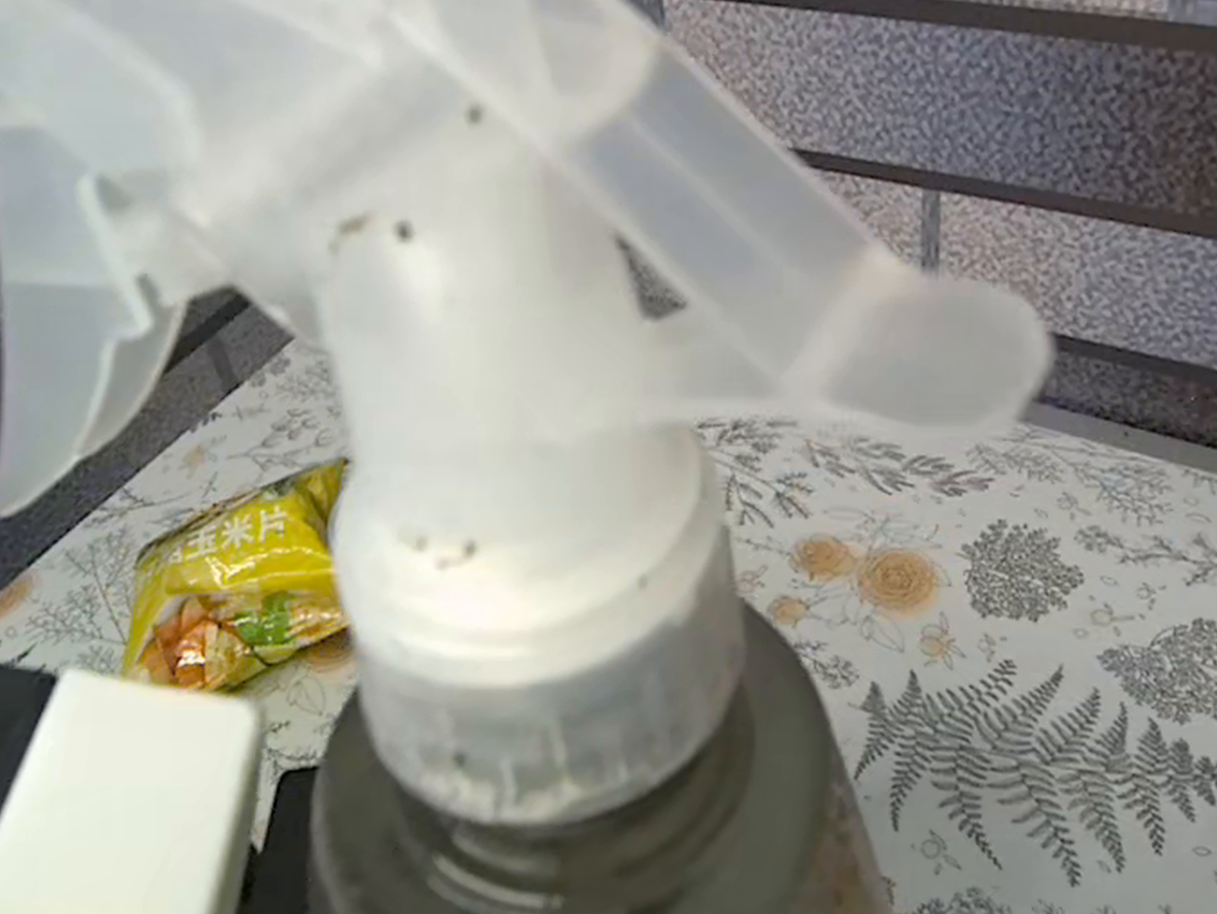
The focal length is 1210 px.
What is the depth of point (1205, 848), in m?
0.48
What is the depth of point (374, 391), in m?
0.08
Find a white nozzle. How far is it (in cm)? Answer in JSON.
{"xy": [299, 85], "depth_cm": 7.3}
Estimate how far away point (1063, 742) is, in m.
0.52
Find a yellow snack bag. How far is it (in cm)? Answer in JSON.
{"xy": [239, 596], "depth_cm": 59.8}
